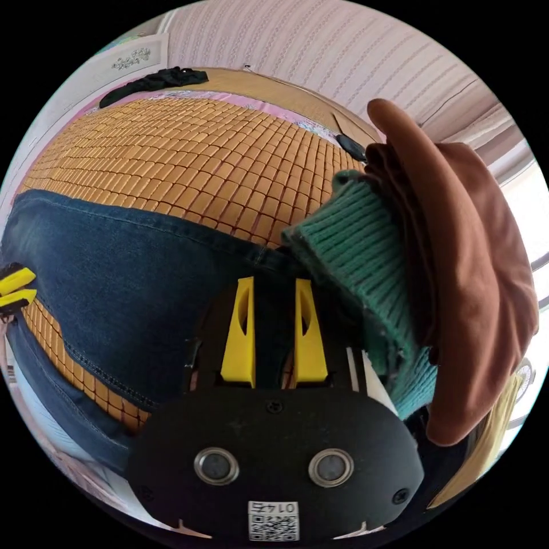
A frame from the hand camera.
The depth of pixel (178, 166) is 20.1 centimetres.
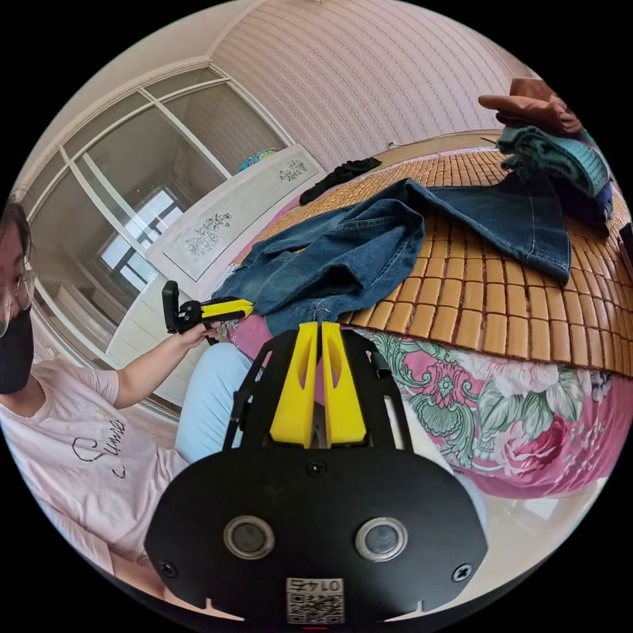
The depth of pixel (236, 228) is 128.3 centimetres.
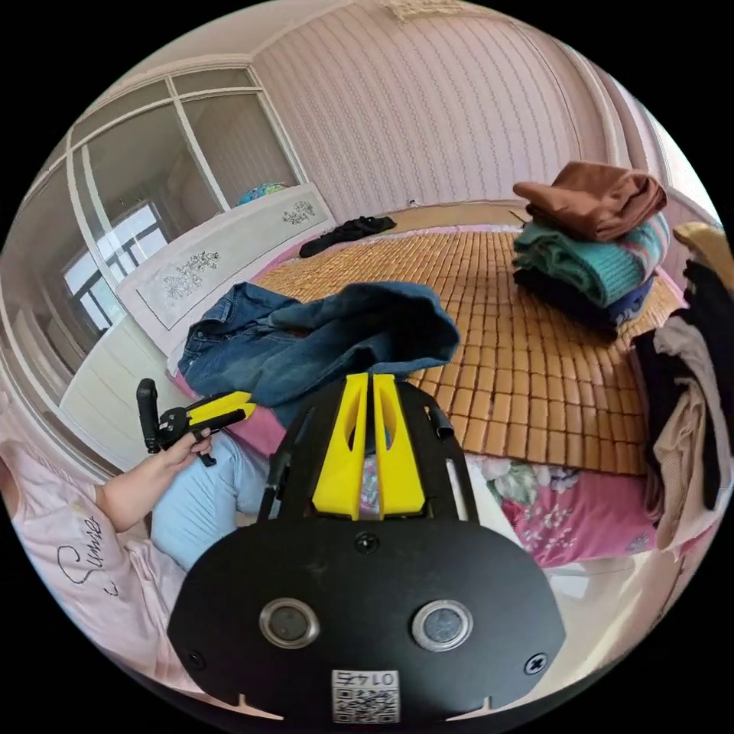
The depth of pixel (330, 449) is 7.5 centimetres.
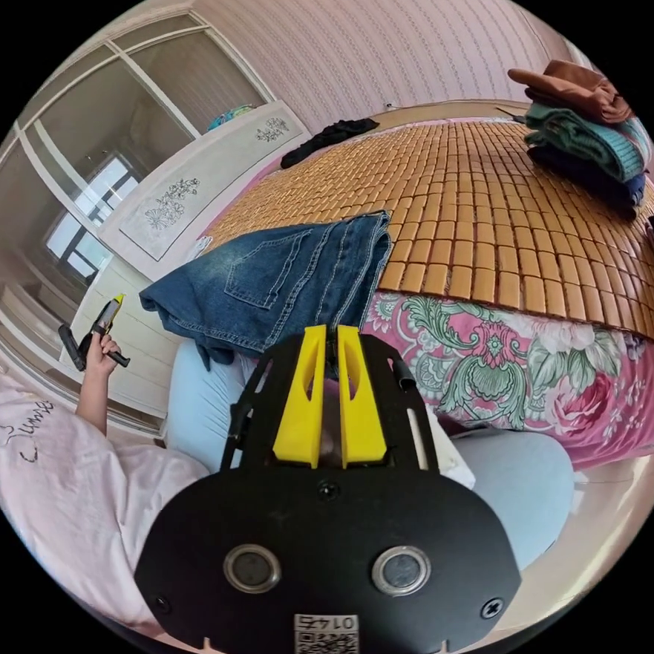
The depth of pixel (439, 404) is 17.9 centimetres.
